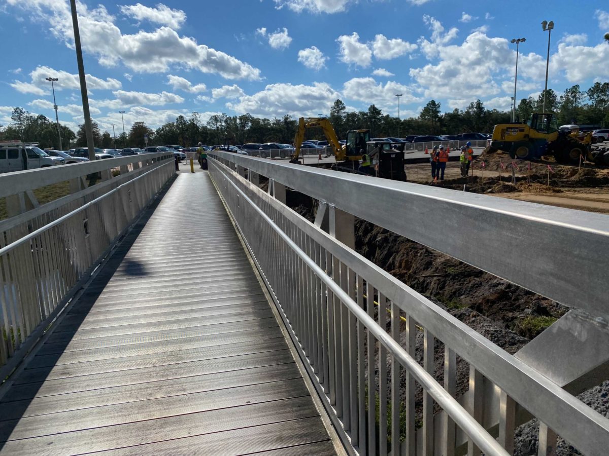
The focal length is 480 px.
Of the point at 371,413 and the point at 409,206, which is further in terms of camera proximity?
the point at 371,413

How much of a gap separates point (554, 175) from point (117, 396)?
27.4 metres

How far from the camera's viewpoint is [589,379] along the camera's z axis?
1062mm

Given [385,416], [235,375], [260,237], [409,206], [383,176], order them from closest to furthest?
[409,206] < [385,416] < [235,375] < [260,237] < [383,176]

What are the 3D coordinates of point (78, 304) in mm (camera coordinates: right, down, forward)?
(-2245, 765, 4809)

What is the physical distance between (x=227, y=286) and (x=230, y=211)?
17.6ft

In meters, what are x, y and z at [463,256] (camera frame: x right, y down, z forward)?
(0.42, 0.07, 1.28)

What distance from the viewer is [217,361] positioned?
3600 mm

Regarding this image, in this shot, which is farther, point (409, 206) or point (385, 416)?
point (385, 416)

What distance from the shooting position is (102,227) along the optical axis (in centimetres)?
676

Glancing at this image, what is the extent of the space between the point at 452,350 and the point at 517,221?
18.9 inches

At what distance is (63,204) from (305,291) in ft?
10.5

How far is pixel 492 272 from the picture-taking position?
1180 millimetres

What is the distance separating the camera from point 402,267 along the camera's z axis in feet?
38.4

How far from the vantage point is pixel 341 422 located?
2623 mm

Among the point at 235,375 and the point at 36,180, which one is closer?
the point at 235,375

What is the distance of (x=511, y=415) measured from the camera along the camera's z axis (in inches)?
48.1

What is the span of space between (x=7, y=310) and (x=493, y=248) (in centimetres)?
346

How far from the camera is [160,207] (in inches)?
485

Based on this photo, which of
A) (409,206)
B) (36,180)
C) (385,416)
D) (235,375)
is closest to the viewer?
(409,206)

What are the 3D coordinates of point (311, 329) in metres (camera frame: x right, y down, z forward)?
(0.05, 0.67, 3.18)

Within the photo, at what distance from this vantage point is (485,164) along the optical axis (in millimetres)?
34156

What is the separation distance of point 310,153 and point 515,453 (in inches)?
2034
